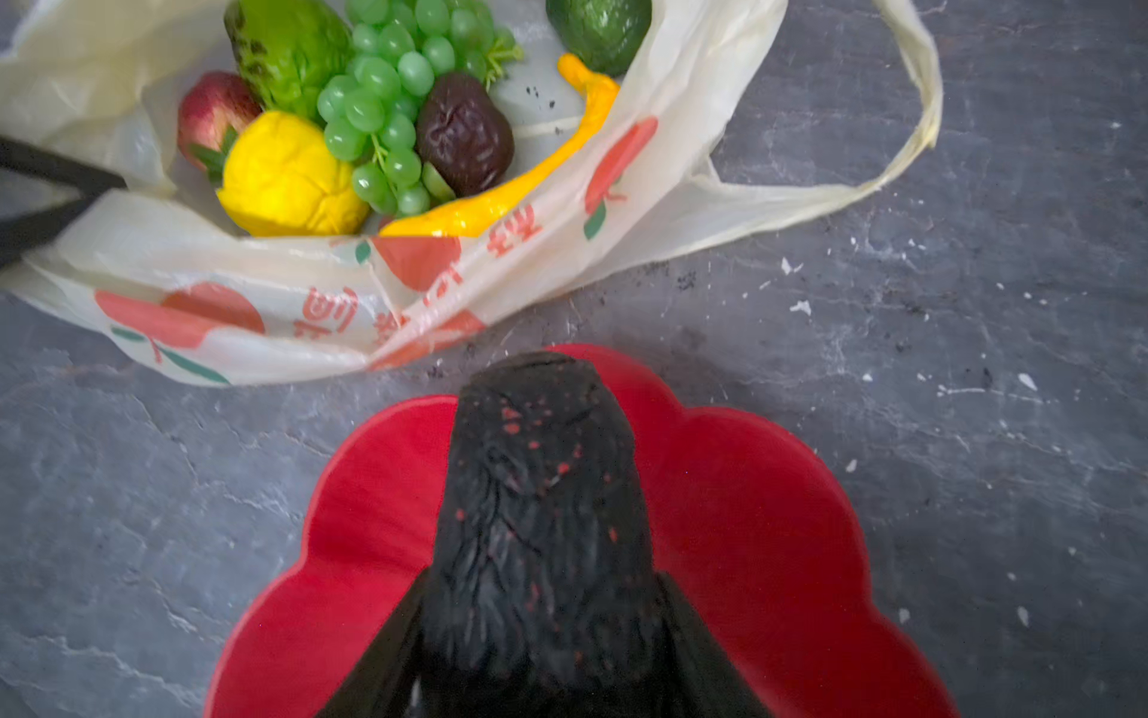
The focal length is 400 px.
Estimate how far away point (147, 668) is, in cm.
19.6
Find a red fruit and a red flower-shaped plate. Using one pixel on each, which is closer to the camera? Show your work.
Red fruit: at (221, 106), depth: about 22.0 cm
Red flower-shaped plate: at (759, 544), depth: about 16.7 cm
Compare the depths: 16.7 < 22.0
Closer to the camera: red flower-shaped plate
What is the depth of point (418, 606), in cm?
7.2
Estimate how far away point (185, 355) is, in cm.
17.2
